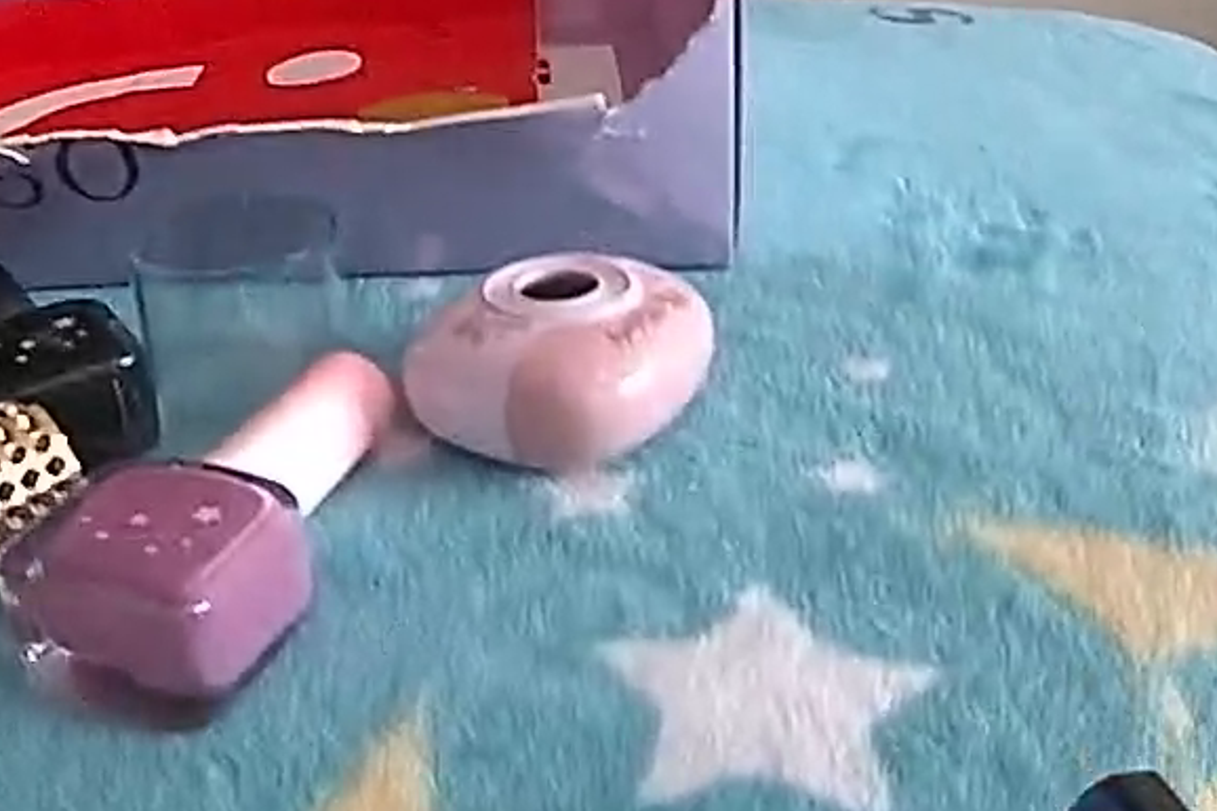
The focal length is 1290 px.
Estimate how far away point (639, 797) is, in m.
0.15
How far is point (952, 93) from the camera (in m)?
0.40
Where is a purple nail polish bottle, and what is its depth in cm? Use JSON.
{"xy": [163, 584], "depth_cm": 15.7}
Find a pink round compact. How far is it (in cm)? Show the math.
Location: (561, 365)
Endpoints: (429, 326), (696, 393)
Size in pixels = √((696 − 429)² + (393 − 326)²) = 275 px
Actual size ≈ 4.5 cm
Distance from the camera = focal length × actual size / size in pixels = 1290 × 4.5 / 275 = 21.1 cm
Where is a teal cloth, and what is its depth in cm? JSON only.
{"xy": [748, 725], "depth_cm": 15.7}
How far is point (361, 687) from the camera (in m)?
0.17
